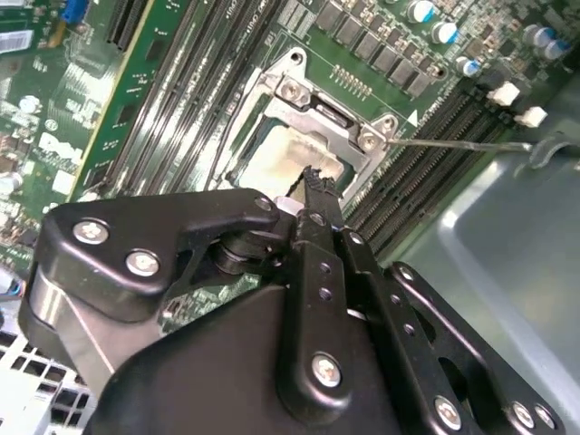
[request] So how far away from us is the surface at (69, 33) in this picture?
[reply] 0.151m.
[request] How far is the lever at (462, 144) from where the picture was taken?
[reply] 0.183m.
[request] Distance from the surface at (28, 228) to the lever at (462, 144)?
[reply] 0.238m.
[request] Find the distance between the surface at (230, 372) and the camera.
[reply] 0.061m.
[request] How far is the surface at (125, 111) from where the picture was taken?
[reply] 0.150m.
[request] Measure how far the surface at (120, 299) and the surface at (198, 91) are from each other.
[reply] 0.124m.
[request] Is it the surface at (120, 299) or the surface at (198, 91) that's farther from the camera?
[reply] The surface at (198, 91).
